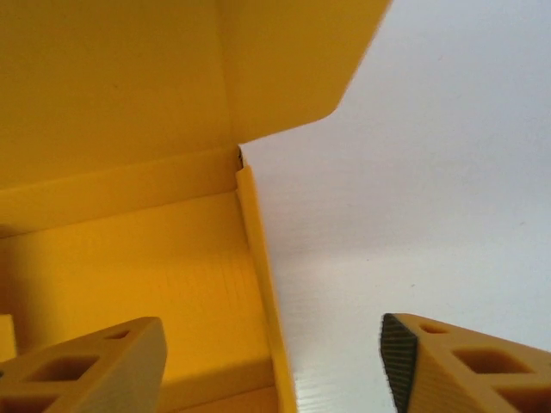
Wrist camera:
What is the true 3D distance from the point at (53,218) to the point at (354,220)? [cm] The distance is about 14 cm.
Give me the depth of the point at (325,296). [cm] Roughly 17 cm from the viewpoint.
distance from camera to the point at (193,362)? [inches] It's roughly 6 in from the lens.
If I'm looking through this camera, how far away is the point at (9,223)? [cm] About 14 cm.
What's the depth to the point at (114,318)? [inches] Roughly 6 in.
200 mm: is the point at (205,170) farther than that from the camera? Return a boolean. false
